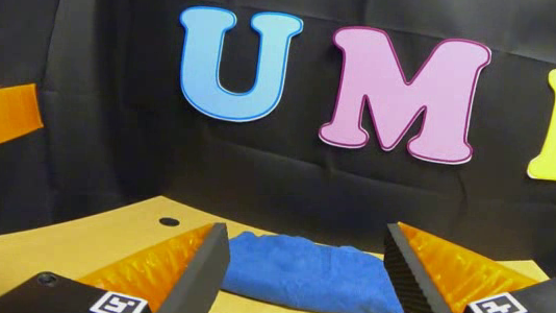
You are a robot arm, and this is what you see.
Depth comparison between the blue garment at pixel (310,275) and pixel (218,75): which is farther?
pixel (218,75)
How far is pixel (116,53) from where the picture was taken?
85 centimeters
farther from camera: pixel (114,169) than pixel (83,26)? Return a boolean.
true
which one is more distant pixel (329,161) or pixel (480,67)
pixel (329,161)
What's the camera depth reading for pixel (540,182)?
63 centimeters
